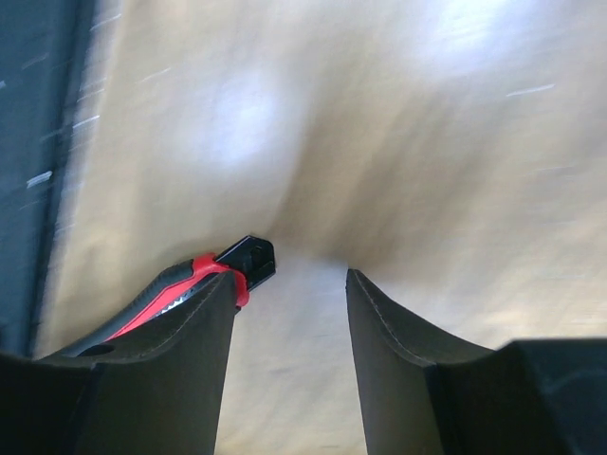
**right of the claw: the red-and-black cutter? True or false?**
false

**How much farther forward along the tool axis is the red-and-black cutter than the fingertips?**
~0.8 centimeters

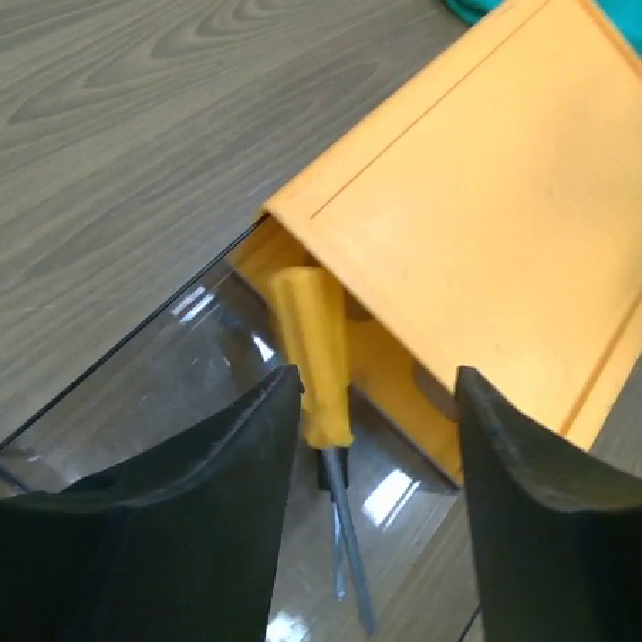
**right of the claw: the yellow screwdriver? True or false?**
false

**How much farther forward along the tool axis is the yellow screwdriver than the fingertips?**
~5.6 centimeters

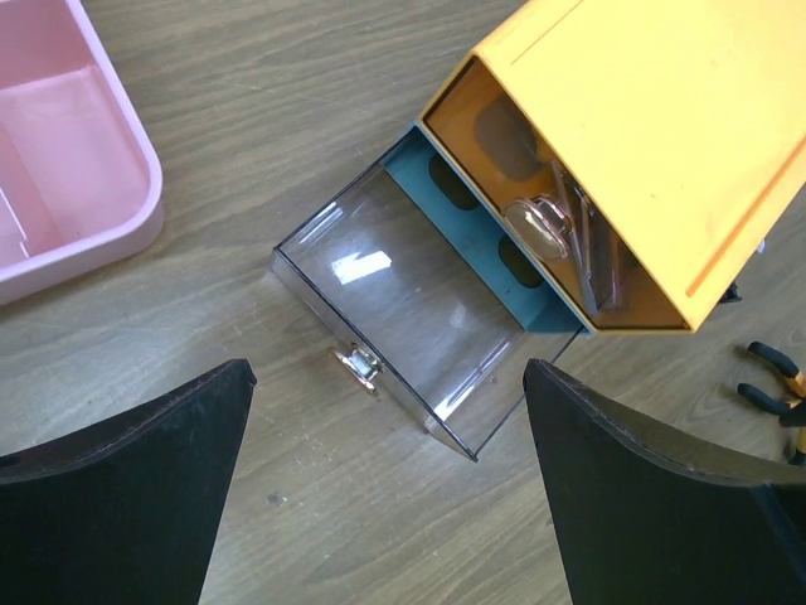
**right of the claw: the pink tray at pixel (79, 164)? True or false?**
false

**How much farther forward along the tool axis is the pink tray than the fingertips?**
~16.0 centimeters

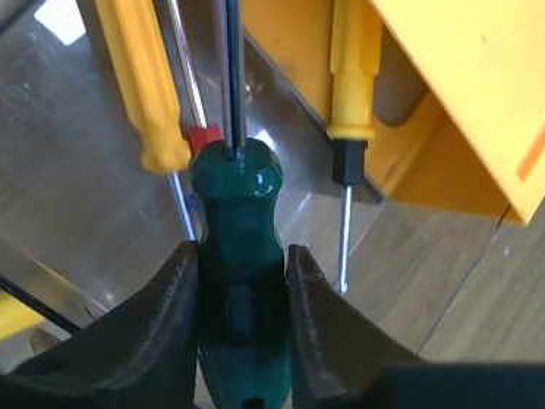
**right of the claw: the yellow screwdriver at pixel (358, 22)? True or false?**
true

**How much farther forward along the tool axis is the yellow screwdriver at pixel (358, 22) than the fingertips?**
~10.6 centimeters

